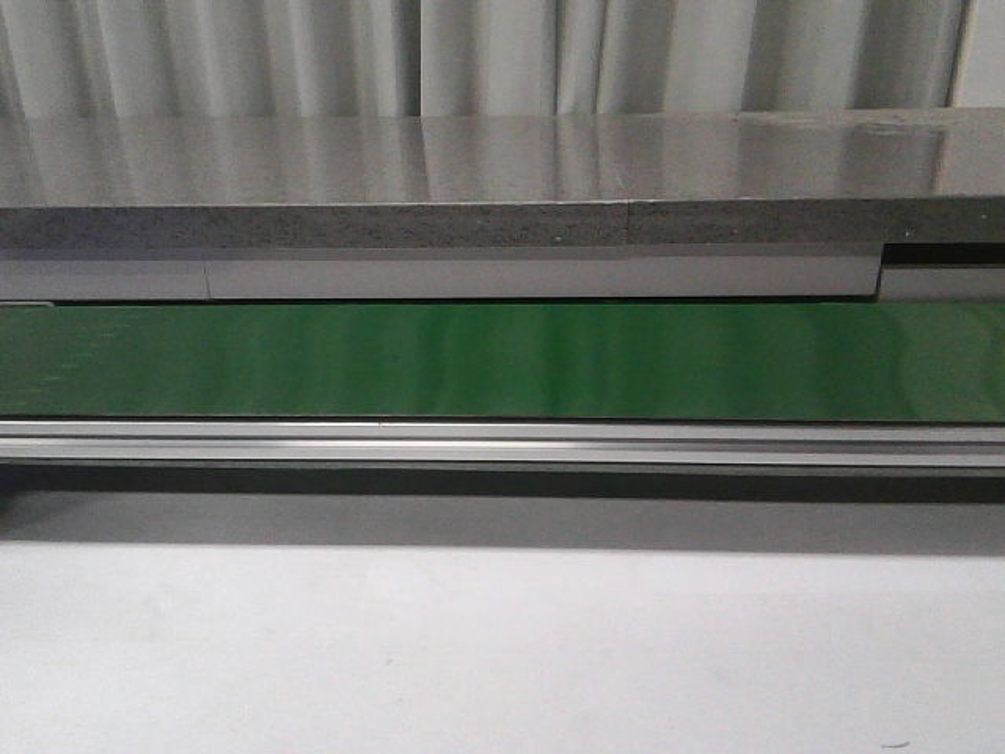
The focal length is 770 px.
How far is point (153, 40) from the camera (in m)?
1.25
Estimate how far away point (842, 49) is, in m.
1.18
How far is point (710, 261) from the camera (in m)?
0.67
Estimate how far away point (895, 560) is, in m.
0.36
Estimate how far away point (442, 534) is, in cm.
38.9
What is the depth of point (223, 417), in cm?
36.5
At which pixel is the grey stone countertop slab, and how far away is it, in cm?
(321, 179), 129.0 cm
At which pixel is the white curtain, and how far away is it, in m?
(60, 58), 1.261 m
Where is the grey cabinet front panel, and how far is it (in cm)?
(665, 272), 67.9 cm
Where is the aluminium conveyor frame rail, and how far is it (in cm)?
(624, 443), 36.0 cm
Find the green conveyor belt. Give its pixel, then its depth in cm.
(927, 360), 39.8 cm
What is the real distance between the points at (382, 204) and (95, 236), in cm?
25.5
